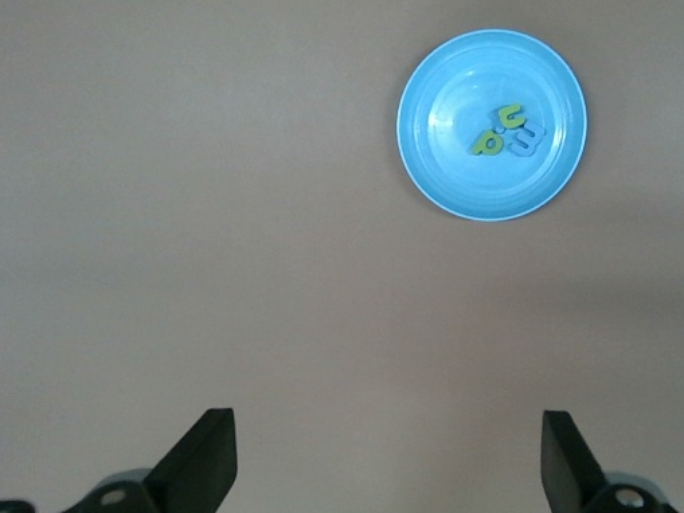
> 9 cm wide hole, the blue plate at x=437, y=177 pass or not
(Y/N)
N
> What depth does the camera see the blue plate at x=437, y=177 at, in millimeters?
Approximately 579 mm
